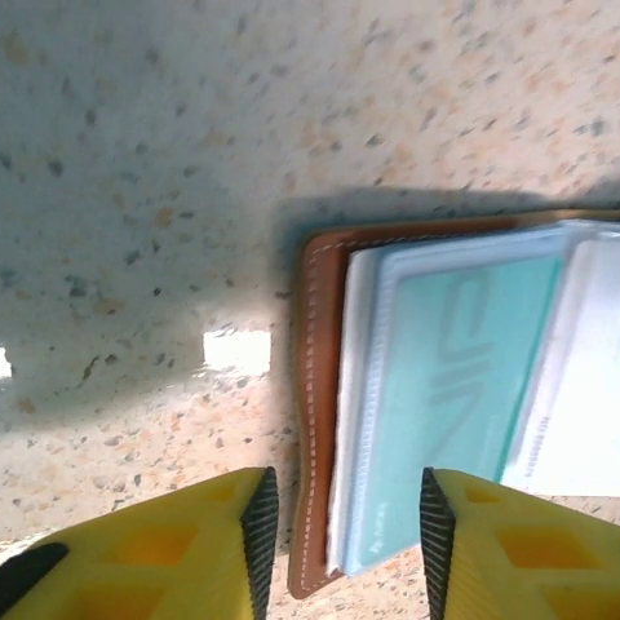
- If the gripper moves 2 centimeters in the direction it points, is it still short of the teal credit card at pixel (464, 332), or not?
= Yes.
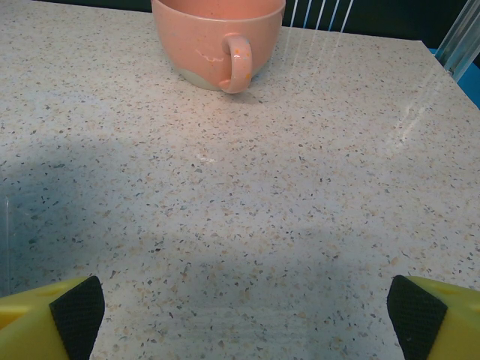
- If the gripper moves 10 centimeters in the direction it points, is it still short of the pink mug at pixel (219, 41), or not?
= Yes.
